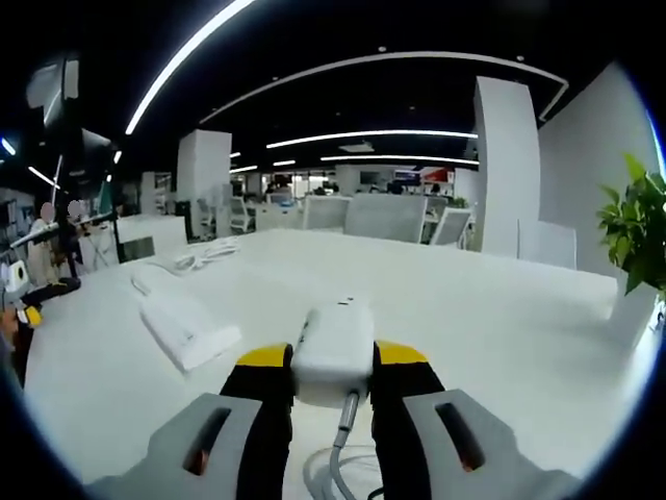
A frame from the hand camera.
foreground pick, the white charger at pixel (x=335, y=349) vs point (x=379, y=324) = white charger at pixel (x=335, y=349)
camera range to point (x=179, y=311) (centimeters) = 25.3
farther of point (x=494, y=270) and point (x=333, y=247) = point (x=333, y=247)
